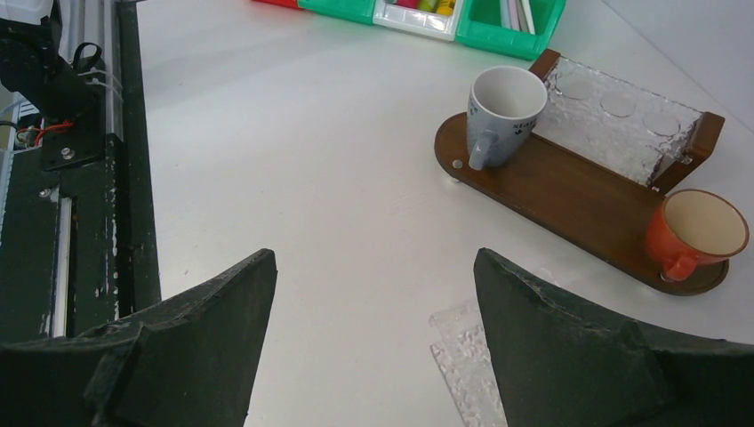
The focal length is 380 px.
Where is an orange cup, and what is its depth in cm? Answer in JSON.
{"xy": [697, 230], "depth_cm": 32.0}
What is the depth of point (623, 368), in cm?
6.0
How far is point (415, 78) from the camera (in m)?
0.522
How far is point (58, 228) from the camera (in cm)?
41.7
